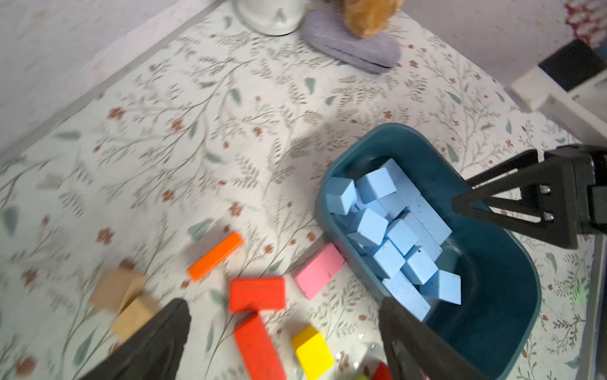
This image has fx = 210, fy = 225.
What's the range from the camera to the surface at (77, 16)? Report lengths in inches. Around 10 inches.
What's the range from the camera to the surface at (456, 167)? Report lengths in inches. Around 13 inches.
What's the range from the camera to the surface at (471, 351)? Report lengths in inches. Around 9 inches.
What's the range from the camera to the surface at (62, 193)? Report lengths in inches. Around 9 inches.
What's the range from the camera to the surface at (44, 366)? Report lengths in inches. Around 7 inches.
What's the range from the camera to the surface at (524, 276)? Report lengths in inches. Around 9 inches.
